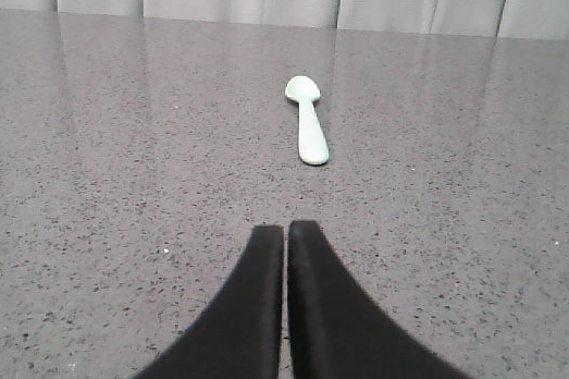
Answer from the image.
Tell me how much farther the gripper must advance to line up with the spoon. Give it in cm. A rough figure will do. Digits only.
38
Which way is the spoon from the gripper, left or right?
right
